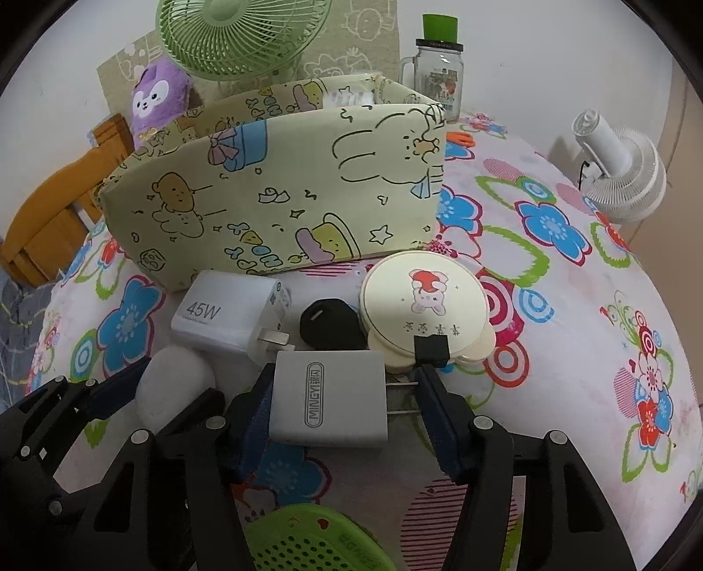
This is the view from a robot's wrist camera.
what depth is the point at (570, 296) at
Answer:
14.4 cm.
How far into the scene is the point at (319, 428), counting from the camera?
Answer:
9.1 cm.
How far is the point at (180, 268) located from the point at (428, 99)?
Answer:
17.5 cm.
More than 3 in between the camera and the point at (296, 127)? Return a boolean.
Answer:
True
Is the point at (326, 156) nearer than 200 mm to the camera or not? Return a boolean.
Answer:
True
